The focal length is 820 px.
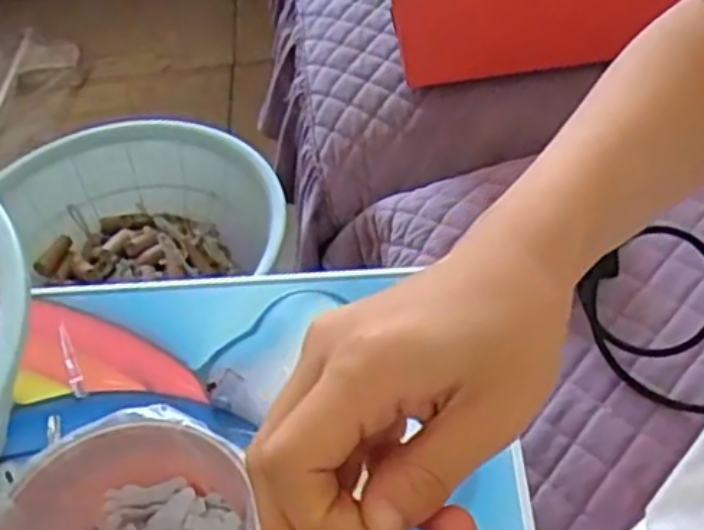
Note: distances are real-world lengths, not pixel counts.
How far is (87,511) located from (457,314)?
0.246m

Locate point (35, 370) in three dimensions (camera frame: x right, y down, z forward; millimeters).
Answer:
(-189, 63, 490)

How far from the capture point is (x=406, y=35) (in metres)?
0.720

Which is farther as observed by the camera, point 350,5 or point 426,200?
point 350,5

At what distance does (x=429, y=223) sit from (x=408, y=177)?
9.2cm

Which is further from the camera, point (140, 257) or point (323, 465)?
point (140, 257)

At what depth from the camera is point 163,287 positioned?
0.532 m

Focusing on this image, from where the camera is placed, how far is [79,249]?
2.900 ft

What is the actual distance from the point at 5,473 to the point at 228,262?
430mm

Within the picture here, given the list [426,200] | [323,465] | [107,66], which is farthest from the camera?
[107,66]

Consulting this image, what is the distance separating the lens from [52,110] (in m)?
1.428

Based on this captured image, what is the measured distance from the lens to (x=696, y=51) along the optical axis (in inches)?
12.85

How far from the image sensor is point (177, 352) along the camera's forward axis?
0.500 metres

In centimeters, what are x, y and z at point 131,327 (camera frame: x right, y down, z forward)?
(-13.7, 3.9, 51.3)

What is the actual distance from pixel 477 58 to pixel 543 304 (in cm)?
53.1

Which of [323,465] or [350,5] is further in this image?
[350,5]

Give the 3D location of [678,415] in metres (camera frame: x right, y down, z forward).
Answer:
(0.208, 0.096, 0.517)

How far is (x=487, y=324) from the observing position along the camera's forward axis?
228 mm

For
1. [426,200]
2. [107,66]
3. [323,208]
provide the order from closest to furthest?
[426,200]
[323,208]
[107,66]

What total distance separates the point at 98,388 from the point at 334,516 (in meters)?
0.308

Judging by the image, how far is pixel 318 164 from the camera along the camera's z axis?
2.572ft

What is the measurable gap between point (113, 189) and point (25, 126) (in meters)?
0.603

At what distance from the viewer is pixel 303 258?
80.0 cm
